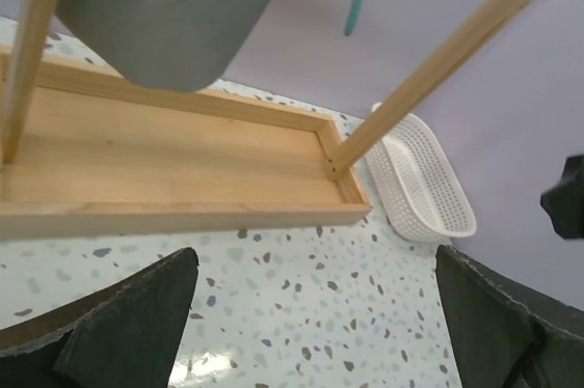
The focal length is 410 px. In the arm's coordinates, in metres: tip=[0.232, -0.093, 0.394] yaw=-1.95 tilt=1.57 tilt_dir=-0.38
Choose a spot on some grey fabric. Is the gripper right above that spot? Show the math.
Grey fabric: at (167, 3)
Spot straight below the gripper: below the image
Gap right in the image ≈ -0.092 m
Gap up in the image ≈ 0.256 m
Image right, in the arm's axes = (cos(yaw), sin(yaw)) = (cos(-1.95), sin(-1.95)) = (-0.370, -0.929)
Image up, in the arm's axes = (-sin(yaw), cos(yaw)) = (0.929, -0.370)
Move = gap right × image right + gap up × image up = -0.092 × (-0.370, -0.929) + 0.256 × (0.929, -0.370) = (0.272, -0.009) m
New position = tip + move = (0.232, -0.093) + (0.272, -0.009) = (0.504, -0.102) m
Length of the move = √(0.272² + (-0.009)²) = 0.272 m
Lined up (within 0.02 m)? 0.272 ≥ 0.02, so no
